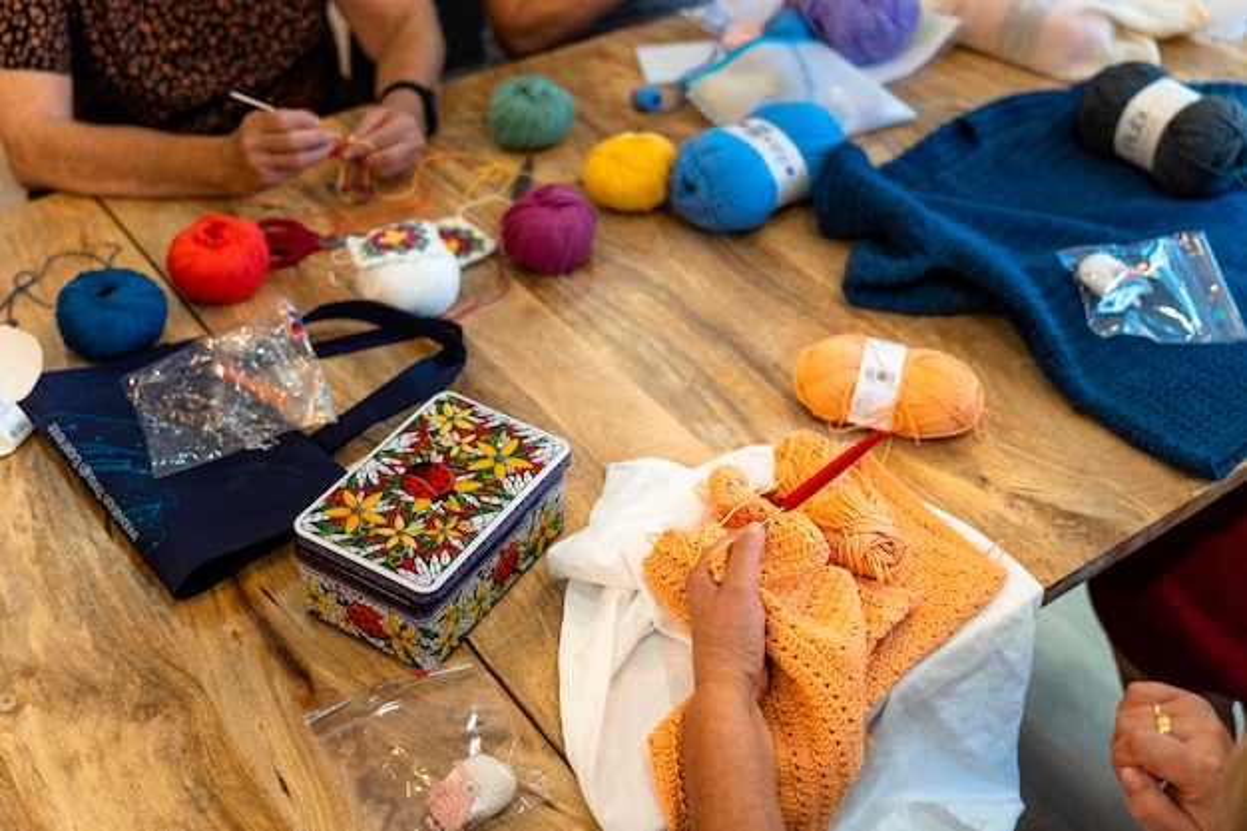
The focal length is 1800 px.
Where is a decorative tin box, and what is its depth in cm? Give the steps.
Location: (431, 529)
Edges: (325, 620), (542, 431)
Apparent span = sqrt((542 - 325)**2 + (620 - 431)**2) = 288 px
Physical span ~ 20.9 cm
Depth = focal length * physical span / apparent span = 1800 * 20.9 / 288 = 130.6 cm
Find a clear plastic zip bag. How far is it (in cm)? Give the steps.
Location: (230, 393)
Edges: (142, 427), (315, 357)
Apparent span = sqrt((315 - 142)**2 + (427 - 357)**2) = 187 px
Physical span ~ 15.4 cm
Depth = focal length * physical span / apparent span = 1800 * 15.4 / 187 = 148.2 cm
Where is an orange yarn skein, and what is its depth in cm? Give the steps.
Location: (917, 389)
Edges: (793, 371), (983, 405)
Apparent span = sqrt((983 - 793)**2 + (405 - 371)**2) = 193 px
Physical span ~ 15.7 cm
Depth = focal length * physical span / apparent span = 1800 * 15.7 / 193 = 146.4 cm
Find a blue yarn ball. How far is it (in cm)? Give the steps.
Location: (744, 172)
Edges: (674, 210), (835, 120)
Apparent span = sqrt((835 - 674)**2 + (210 - 120)**2) = 184 px
Physical span ~ 17.3 cm
Depth = focal length * physical span / apparent span = 1800 * 17.3 / 184 = 169.2 cm
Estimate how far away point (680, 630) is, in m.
1.29
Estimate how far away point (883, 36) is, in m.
1.94
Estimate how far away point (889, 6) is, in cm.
193.3
